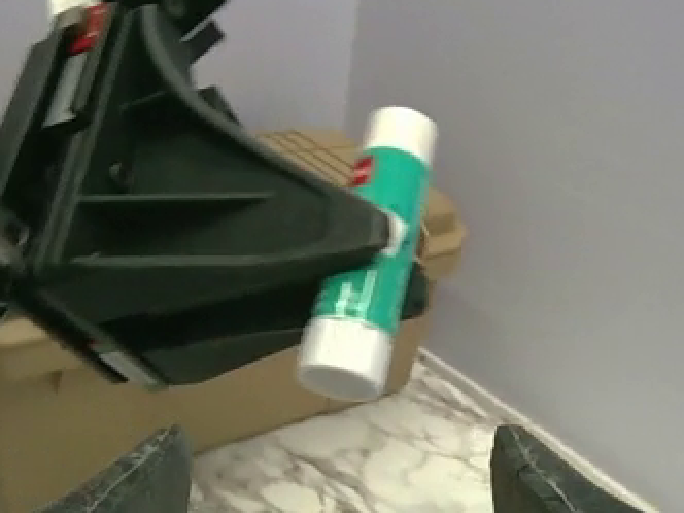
The approach depth from the fingertips to the green-and-white glue stick is about 3.1 centimetres.
